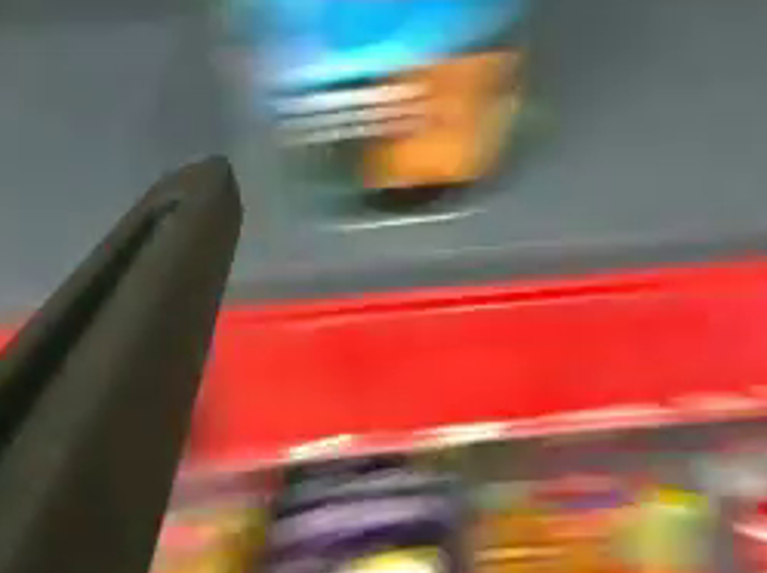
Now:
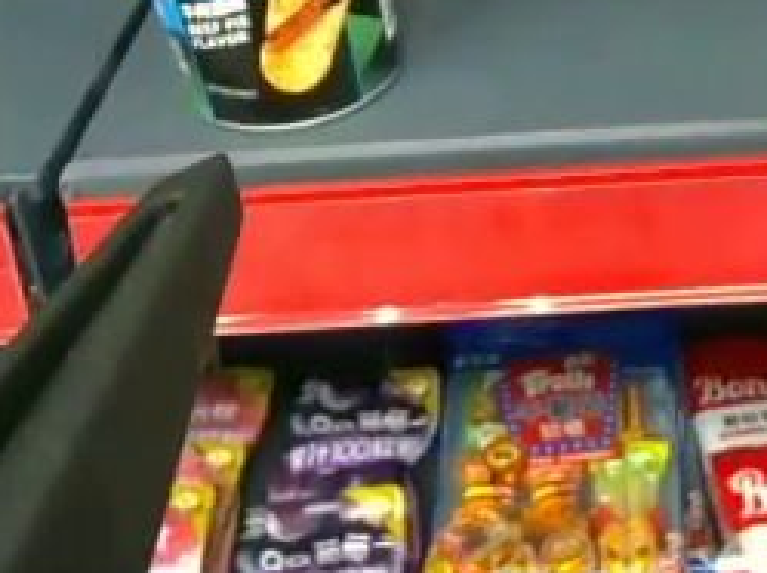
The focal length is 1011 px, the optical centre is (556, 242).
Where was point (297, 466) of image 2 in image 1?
[313, 531]
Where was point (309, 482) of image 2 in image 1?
[328, 547]
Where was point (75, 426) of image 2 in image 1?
on the gripper
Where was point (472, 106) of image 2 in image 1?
[619, 196]
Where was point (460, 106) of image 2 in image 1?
[606, 196]
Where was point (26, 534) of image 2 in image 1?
on the gripper
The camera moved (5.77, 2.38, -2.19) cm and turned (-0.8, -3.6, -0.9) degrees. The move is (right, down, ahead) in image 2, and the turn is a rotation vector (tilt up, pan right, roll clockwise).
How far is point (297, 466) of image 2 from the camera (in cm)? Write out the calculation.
Match in image 1: (313, 531)
Lens distortion: small
Without the rotation = (313, 531) rotated by (0.8, 3.6, 0.9) degrees = (376, 509)
Disparity in x = 376 − 297 = 79 px
Pixels from centre = 376 − 556 = -180 px
Depth = (focal length × move right − pixels from centre × move ahead) ÷ disparity = (1011 × 5.77 − (-180) × (-2.19)) ÷ 79 = (5833.47 − 394.2) ÷ 79 = 5439.27 ÷ 79 = 68.9 cm
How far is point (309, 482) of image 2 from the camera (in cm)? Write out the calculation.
Match in image 1: (328, 547)
Lens distortion: small
Without the rotation = (328, 547) rotated by (0.8, 3.6, 0.9) degrees = (390, 525)
Disparity in x = 390 − 309 = 81 px
Pixels from centre = 390 − 556 = -166 px
Depth = (focal length × move right − pixels from centre × move ahead) ÷ disparity = (1011 × 5.77 − (-166) × (-2.19)) ÷ 81 = (5833.47 − 363.54) ÷ 81 = 5469.93 ÷ 81 = 67.5 cm
